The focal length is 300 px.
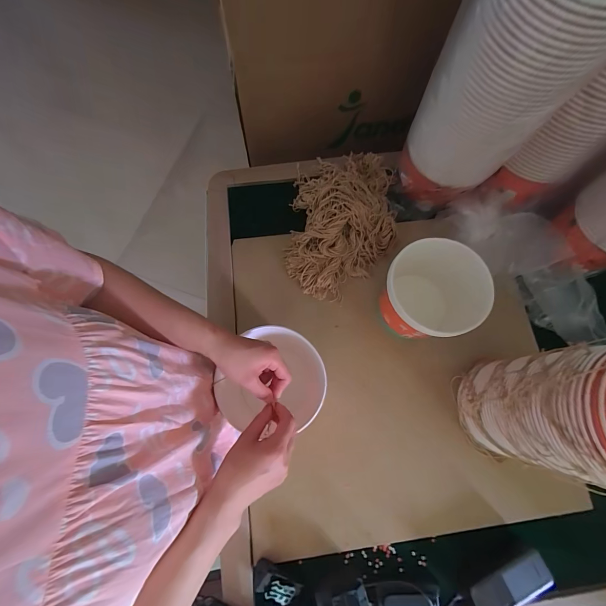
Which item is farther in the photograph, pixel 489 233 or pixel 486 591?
pixel 489 233

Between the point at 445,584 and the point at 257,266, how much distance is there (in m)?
0.646

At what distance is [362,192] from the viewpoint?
0.601 meters

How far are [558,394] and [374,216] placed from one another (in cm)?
39.4

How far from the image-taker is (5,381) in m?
0.187

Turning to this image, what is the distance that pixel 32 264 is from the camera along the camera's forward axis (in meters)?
0.265

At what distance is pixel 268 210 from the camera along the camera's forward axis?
0.690m

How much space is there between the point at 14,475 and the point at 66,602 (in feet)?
0.279

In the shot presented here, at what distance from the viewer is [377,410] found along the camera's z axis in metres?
0.592

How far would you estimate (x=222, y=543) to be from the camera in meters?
0.325

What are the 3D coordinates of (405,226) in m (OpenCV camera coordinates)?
(0.221, -0.164, 0.649)

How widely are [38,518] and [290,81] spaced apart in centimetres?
77.4

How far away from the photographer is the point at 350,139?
784mm

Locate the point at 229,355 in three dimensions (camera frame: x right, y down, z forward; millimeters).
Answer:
(-88, 63, 363)

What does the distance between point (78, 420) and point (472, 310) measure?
1.926ft

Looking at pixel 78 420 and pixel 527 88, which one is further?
pixel 527 88

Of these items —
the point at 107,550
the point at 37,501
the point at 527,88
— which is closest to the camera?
the point at 37,501

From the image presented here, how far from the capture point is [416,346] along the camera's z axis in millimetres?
599

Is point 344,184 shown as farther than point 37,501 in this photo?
Yes

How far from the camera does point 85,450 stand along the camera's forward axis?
219mm

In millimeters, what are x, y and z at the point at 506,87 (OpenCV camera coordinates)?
(242, -257, 359)

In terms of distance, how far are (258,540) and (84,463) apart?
1.360 ft

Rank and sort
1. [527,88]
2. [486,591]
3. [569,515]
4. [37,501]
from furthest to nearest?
[569,515]
[486,591]
[527,88]
[37,501]
